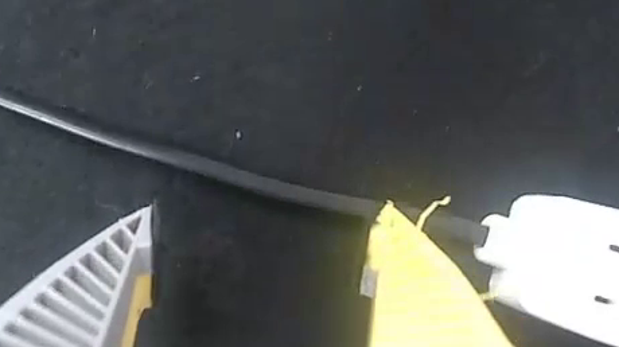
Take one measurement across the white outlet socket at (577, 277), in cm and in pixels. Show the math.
True size ≈ 3.0 cm
Endpoints: (562, 327), (601, 205)
Size in pixels = √((601 − 562)² + (327 − 205)²) = 128 px
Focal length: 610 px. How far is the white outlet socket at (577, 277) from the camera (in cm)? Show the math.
Depth = focal length × true size / size in pixels = 610 × 3.0 / 128 = 14.3 cm
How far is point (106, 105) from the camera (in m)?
0.149
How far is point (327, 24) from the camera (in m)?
0.160
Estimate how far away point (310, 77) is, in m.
0.157
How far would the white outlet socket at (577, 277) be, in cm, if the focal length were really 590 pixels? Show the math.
Depth = focal length × true size / size in pixels = 590 × 3.0 / 128 = 13.8 cm
